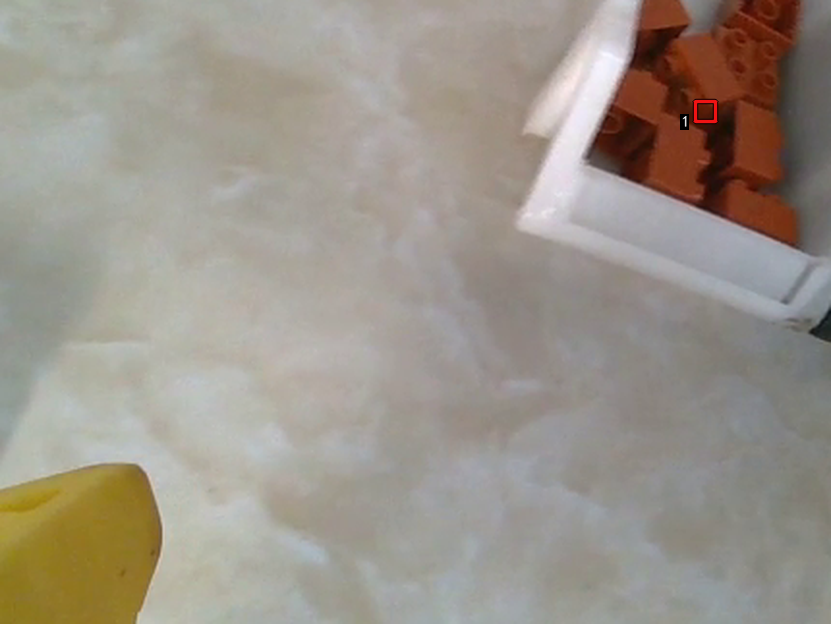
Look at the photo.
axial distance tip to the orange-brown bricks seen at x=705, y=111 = 22.3 cm
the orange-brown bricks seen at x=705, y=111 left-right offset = 6.8 cm to the right
